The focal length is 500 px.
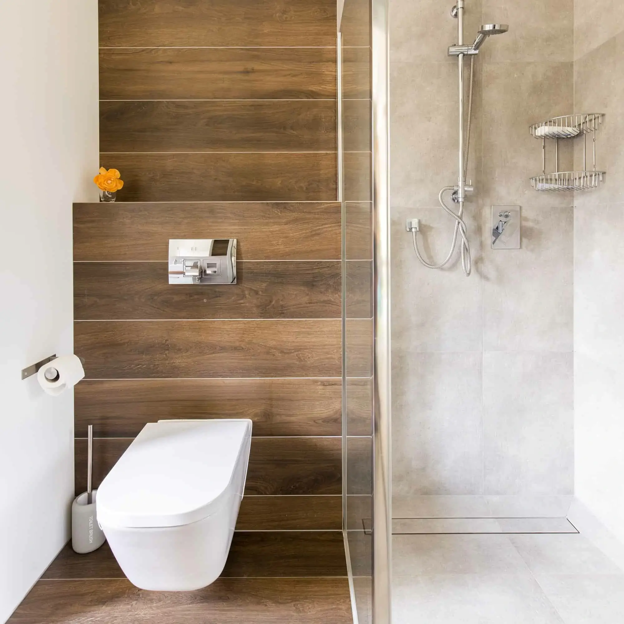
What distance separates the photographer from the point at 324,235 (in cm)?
189

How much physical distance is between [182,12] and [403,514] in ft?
7.52

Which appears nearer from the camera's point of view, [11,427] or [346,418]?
[11,427]

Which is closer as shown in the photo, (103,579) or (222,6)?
(103,579)

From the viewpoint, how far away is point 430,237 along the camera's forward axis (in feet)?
6.55

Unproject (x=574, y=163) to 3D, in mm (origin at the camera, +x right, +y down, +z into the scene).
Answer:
(1007, -569, 1933)

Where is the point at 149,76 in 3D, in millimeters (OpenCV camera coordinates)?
(-685, -997, 2129)

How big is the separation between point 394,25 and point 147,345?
156 centimetres

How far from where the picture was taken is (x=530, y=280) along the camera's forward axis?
2008 millimetres

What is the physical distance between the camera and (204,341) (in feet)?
6.28

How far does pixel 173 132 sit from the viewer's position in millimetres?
2146

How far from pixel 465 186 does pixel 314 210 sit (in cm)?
57

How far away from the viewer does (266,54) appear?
212 centimetres

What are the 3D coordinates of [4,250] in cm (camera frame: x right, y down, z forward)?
(-88, -18, 145)

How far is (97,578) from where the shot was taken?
166 centimetres

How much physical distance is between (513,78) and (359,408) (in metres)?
1.47

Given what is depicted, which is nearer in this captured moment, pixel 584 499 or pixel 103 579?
pixel 103 579

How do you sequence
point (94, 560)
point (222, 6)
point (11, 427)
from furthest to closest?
1. point (222, 6)
2. point (94, 560)
3. point (11, 427)

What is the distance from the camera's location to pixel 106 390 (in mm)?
1911

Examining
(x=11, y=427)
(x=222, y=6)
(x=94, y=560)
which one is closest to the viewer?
(x=11, y=427)

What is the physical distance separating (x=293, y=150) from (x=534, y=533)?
183 centimetres

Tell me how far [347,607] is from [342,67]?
1.82 meters

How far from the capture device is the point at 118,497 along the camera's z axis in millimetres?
1306
